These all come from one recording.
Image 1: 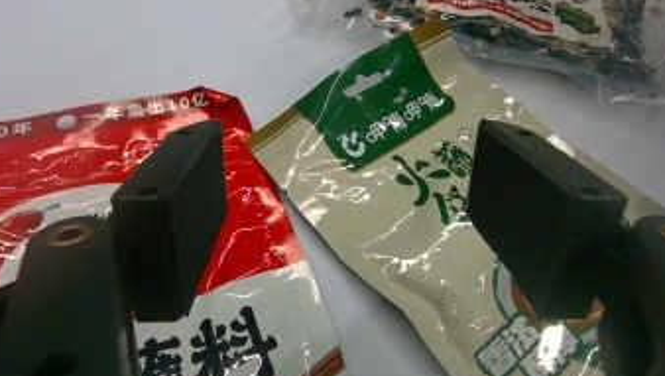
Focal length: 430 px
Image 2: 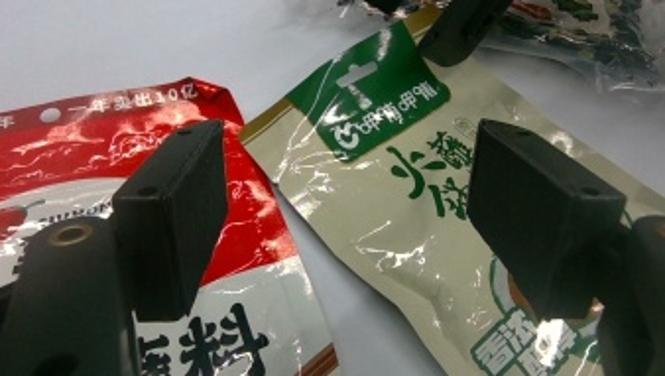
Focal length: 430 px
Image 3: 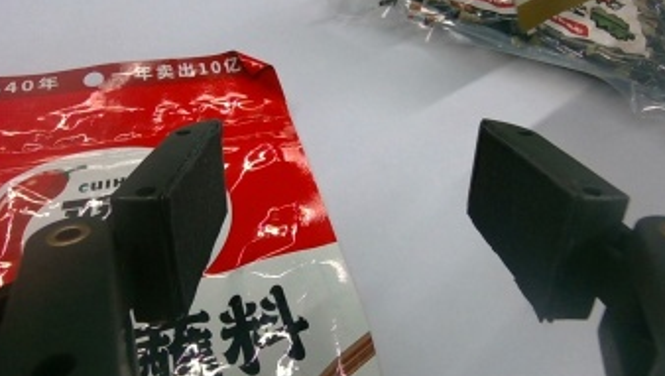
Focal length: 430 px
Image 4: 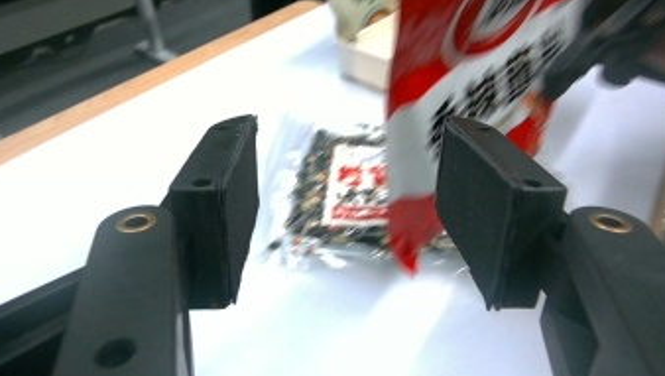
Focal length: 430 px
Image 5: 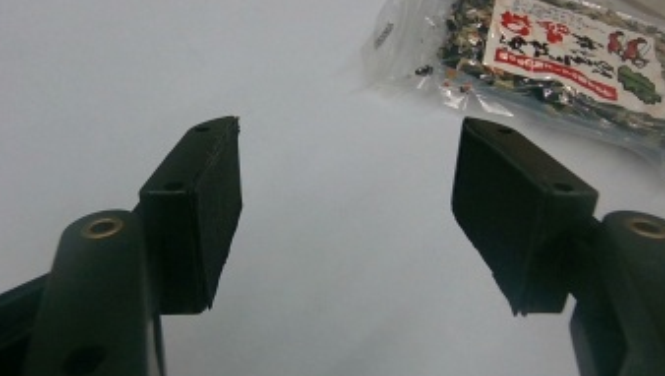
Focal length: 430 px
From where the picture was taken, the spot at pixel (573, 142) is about 26.0 centimetres away.
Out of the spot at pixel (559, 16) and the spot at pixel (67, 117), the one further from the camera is the spot at pixel (559, 16).
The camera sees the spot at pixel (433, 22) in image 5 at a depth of 28.6 centimetres.
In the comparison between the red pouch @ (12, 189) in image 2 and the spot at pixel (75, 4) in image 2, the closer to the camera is the red pouch @ (12, 189) in image 2.
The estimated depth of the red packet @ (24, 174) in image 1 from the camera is 16.7 centimetres.
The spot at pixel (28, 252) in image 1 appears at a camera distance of 6.8 centimetres.
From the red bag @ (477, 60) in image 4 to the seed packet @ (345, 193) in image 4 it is 17.6 centimetres.
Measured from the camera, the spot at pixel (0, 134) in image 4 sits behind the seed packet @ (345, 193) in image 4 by 113.3 centimetres.
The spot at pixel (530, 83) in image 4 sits 24.2 centimetres from the camera.
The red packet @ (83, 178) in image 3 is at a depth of 15.7 centimetres.
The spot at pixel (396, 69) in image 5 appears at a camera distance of 26.4 centimetres.
